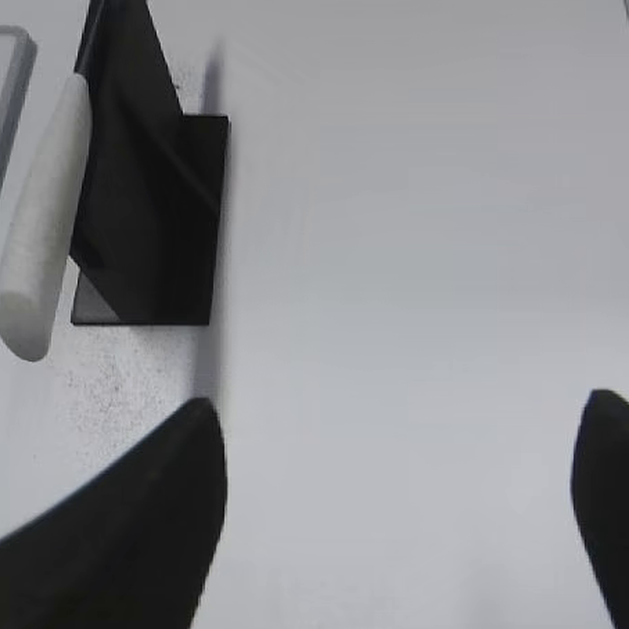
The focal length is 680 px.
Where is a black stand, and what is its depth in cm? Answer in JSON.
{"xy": [146, 232], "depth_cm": 37.6}
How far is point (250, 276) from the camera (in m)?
0.43
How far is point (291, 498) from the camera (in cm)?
37.5
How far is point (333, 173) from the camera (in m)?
0.46
